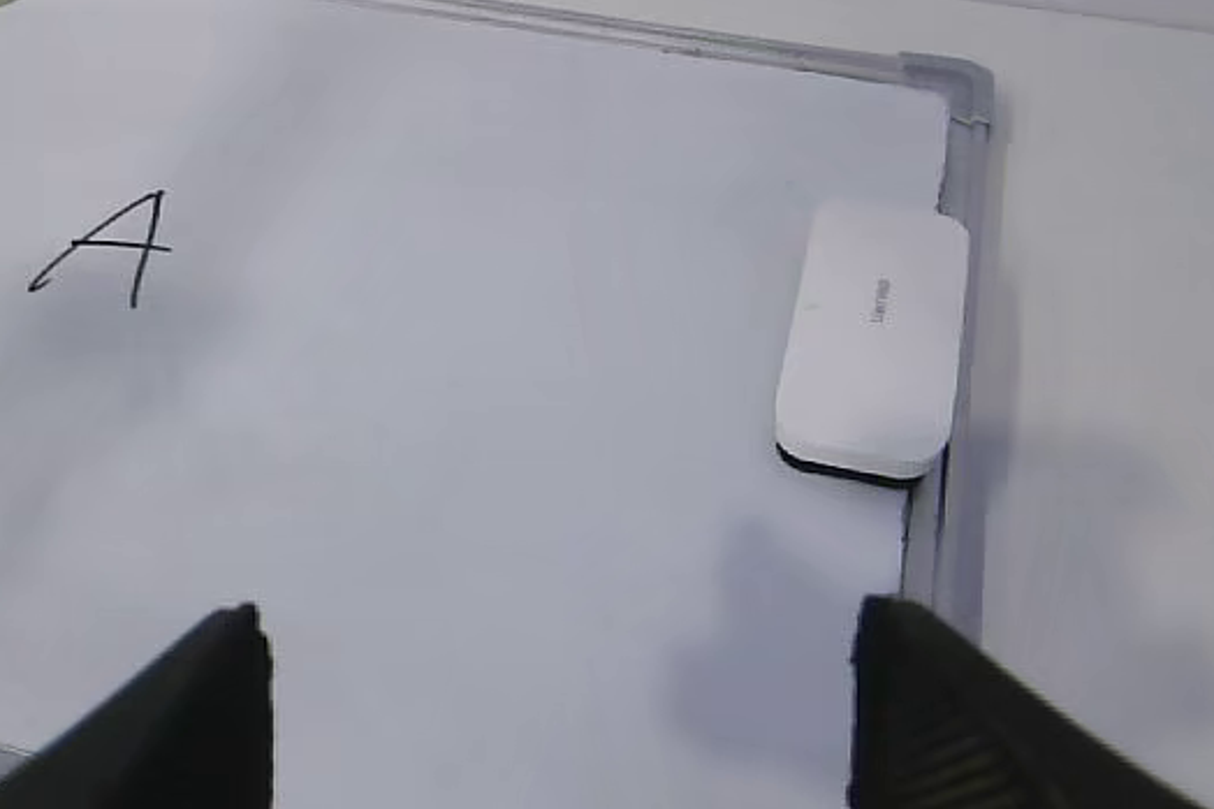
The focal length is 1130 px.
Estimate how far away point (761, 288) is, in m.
0.483
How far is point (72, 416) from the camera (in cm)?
44.6
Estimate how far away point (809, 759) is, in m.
0.357
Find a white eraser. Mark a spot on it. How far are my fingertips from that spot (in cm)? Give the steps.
Where the fingertips would meet: at (557, 673), depth ≈ 12.1 cm
White eraser: at (869, 383), depth ≈ 41.3 cm
Forward = object depth − fingertip depth = 41.3 − 12.1 = 29.2 cm
Right of the fingertips ≈ 11.1 cm
Down from the fingertips ≈ -4.4 cm
Total distance = √(forward² + right² + down²) = √(29.2² + 11.1² + (-4.4)²) = 31.5 cm
